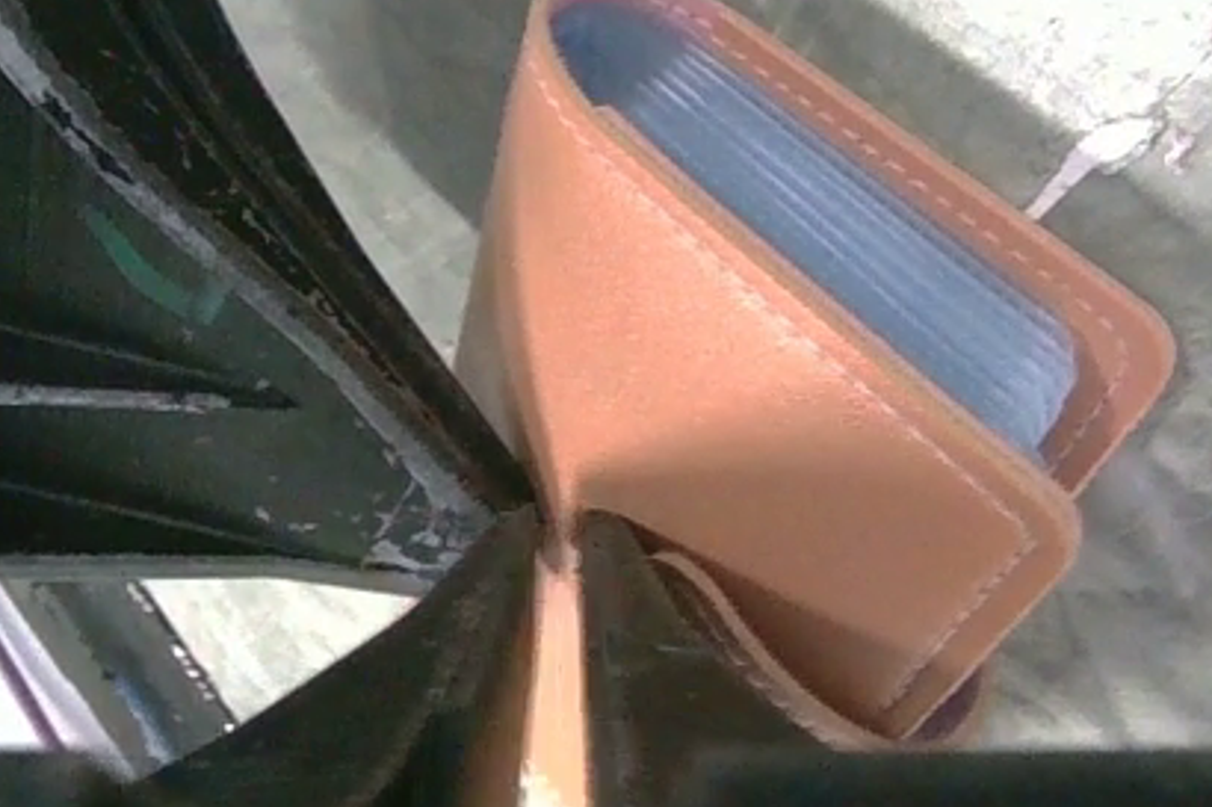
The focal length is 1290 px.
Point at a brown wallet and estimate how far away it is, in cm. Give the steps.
Location: (707, 409)
Edge pixels: (629, 519), (907, 137)
Apparent span = √((907 − 629)² + (519 − 137)²) = 472 px
True span ≈ 4.8 cm
Depth = focal length × true span ÷ apparent span = 1290 × 4.8 ÷ 472 = 13.1 cm
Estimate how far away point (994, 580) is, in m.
0.108
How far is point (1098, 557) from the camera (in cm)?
13.4
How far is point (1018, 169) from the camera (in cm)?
12.2
